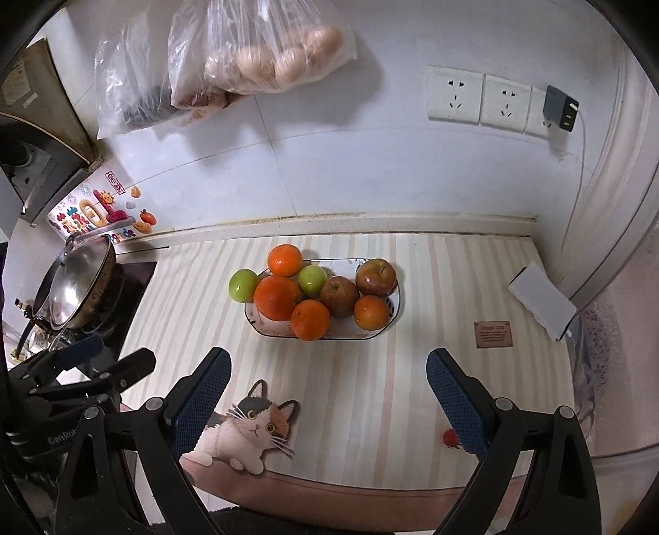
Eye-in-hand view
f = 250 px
Question: How far from the camera would you say point <397, 475> is, in centimetres?
Answer: 27.3cm

Question: Does point <137, 189> lie beyond 90cm of the camera?
Answer: no

Question: What is the distance between the camera and point <349, 153>, in centimetres?
Answer: 39.8cm

Question: Based on this photo, what's the distance between point <120, 240> and point <349, 153>, in centimetres?
Answer: 83.2cm

Question: Please give distance of point <228, 190> from point <259, 105>. [centimetres]
Answer: 21.3cm

Question: Find the depth of point <228, 190>. [centimetres]
Answer: 49.3cm

